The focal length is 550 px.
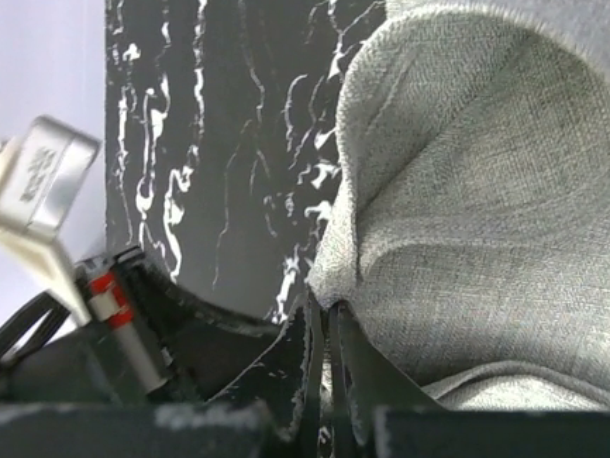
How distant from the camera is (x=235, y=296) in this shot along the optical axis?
0.356m

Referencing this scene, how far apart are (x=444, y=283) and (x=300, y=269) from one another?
14.1cm

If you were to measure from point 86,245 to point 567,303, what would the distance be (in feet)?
1.591

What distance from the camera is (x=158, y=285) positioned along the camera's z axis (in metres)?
0.221

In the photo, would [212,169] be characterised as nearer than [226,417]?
No

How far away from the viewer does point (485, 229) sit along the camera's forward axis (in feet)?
0.480

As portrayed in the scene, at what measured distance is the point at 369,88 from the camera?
12.9cm

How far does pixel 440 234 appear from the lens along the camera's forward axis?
0.147 meters

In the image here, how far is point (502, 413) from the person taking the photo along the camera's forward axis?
0.033 meters

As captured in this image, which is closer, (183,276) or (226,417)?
(226,417)

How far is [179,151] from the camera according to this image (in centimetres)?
35.7

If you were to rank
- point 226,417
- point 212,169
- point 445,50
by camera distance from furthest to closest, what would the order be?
point 212,169, point 445,50, point 226,417

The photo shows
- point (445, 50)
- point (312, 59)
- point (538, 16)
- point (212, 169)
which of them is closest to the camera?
point (538, 16)

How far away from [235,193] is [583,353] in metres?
0.212

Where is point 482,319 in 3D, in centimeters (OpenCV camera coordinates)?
(5.5, 2.8, 16.7)

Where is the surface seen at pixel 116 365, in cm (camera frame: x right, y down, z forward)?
(-6.9, 5.0, 20.4)

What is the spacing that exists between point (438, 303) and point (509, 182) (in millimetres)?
44

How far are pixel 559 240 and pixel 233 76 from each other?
0.198 metres

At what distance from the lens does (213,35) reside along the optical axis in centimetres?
29.8

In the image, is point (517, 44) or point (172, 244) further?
point (172, 244)

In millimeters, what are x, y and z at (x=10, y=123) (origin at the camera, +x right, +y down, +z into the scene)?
(-235, -84, 451)

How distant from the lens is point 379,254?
148 mm

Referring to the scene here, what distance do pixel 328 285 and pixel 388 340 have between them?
0.123ft
